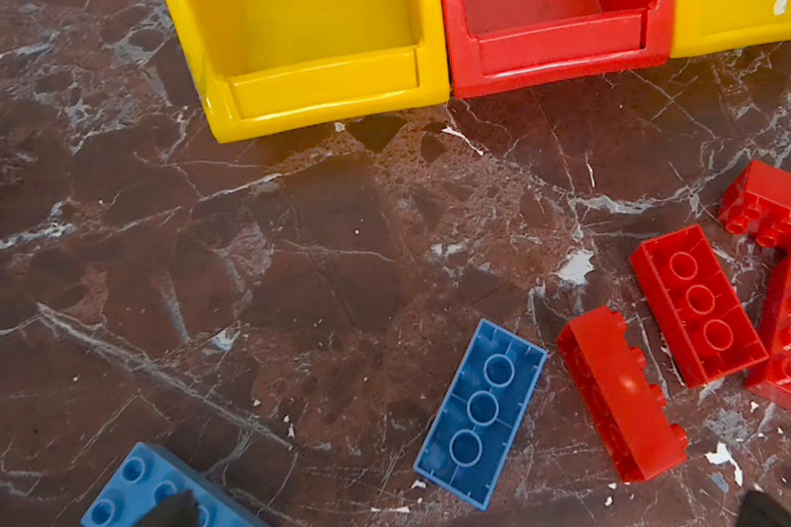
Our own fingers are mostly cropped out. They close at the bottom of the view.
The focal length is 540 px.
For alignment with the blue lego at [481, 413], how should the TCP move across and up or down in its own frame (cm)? right by 0.7 centimeters, then down by 8.4 centimeters
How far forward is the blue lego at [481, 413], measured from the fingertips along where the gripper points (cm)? 10.7 centimeters
